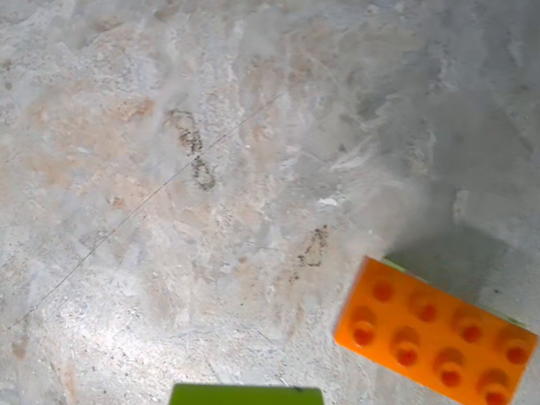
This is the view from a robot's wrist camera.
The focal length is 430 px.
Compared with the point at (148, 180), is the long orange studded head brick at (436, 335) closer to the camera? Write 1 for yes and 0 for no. 1
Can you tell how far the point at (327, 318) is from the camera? 28.1 cm or so.
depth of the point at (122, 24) Roughly 28.2 cm from the viewpoint.
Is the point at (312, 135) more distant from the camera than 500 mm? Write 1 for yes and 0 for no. 0
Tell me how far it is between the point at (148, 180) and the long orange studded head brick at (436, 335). I'd say 19.9 cm.
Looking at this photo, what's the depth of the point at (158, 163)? 28.3 cm.
